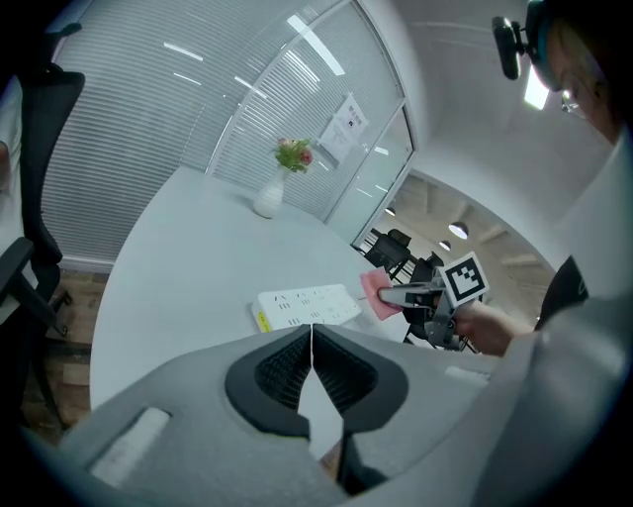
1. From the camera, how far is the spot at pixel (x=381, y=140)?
Looking through the camera, the spot at pixel (x=381, y=140) is about 137.0 centimeters away.
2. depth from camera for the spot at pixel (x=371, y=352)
The z-distance from the camera to the spot at pixel (x=371, y=352) is 6.5 centimeters.
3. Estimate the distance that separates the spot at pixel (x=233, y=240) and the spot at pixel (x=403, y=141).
Going straight from the spot at pixel (x=233, y=240) to the spot at pixel (x=403, y=141) covers 241.0 centimeters.
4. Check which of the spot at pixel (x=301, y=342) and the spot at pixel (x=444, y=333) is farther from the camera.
For the spot at pixel (x=301, y=342) versus the spot at pixel (x=444, y=333), the deeper object is the spot at pixel (x=444, y=333).
